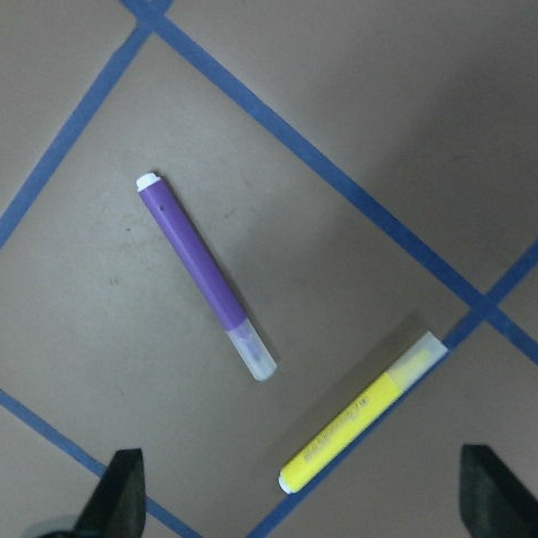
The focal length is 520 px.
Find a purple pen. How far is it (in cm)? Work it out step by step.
Location: (205, 286)
Edges: (144, 175), (271, 376)
Span in the image = √((271 − 144)² + (376 − 175)²) = 238 px
Physical span ≈ 13.7 cm
Depth = focal length × physical span / span in the image = 520 × 13.7 / 238 = 29.9 cm
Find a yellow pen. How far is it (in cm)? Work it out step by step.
Location: (362, 421)
Edges: (282, 488), (438, 341)
Span in the image = √((438 − 282)² + (488 − 341)²) = 214 px
Physical span ≈ 13.2 cm
Depth = focal length × physical span / span in the image = 520 × 13.2 / 214 = 32.1 cm
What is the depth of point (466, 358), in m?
0.310
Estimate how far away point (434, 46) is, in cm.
27.0
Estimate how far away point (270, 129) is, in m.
0.284
